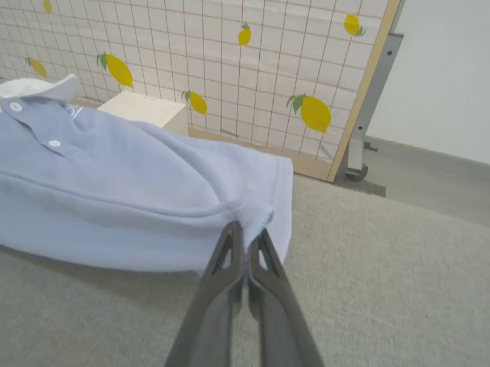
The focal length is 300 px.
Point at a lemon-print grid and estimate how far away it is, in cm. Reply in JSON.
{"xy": [168, 28], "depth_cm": 75.2}
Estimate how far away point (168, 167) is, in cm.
29.2
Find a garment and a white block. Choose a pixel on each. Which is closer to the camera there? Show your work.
Garment: at (45, 150), depth ≈ 31.8 cm
White block: at (133, 106), depth ≈ 87.6 cm
Depths: 31.8 < 87.6
Answer: garment
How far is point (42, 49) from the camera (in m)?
0.935
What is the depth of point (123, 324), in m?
0.209
